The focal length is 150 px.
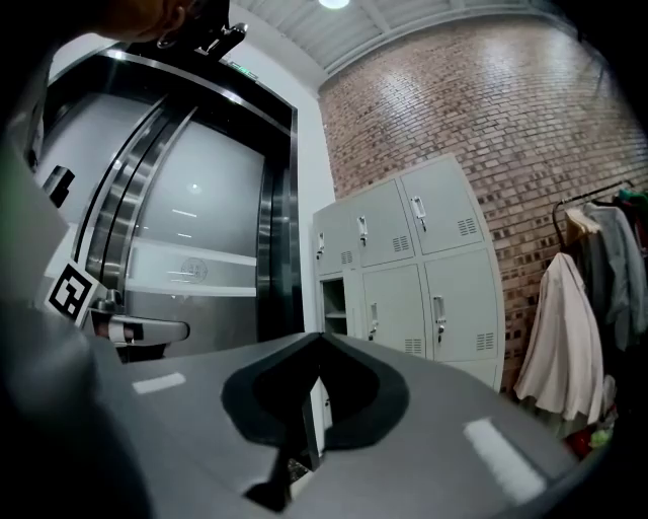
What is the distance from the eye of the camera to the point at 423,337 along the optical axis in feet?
1.637

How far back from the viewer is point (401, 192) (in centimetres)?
66.3

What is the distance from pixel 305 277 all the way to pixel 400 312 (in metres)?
0.543

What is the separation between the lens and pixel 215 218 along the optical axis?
73.4 cm

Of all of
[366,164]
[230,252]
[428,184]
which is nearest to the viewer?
[428,184]

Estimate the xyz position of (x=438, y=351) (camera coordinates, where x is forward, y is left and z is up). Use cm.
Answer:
(44.8, -43.3, -35.8)

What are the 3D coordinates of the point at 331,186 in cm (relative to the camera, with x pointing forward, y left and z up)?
(146.8, -6.5, 72.6)

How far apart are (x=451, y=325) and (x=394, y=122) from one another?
1793mm

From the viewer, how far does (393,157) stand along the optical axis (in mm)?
1137

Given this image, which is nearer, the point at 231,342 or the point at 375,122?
the point at 231,342

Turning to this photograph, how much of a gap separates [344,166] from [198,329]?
1.757 m

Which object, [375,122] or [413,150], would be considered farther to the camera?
[375,122]

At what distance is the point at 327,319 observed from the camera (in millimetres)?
849

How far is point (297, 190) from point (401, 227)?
2.391ft

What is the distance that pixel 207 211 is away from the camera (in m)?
0.704

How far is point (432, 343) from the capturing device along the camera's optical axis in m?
0.471

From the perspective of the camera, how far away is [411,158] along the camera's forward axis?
3.387ft
